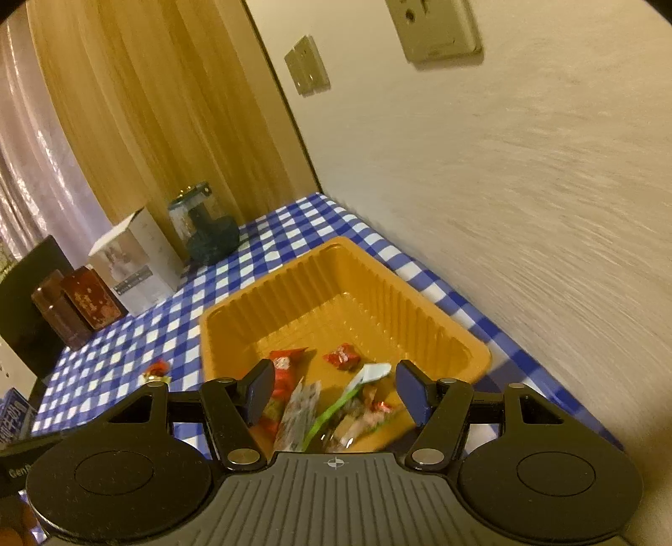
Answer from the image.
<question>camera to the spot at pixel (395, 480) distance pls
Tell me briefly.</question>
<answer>Around 5.0 centimeters.</answer>
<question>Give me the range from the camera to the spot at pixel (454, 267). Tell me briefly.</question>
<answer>Looks like 33.0 centimeters.</answer>
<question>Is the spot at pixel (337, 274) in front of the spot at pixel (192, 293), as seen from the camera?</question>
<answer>yes</answer>
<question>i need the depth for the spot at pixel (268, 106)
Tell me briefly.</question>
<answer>Maybe 62.6 centimeters.</answer>
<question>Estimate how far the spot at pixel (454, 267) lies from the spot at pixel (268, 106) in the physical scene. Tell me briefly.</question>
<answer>About 57.2 centimeters.</answer>
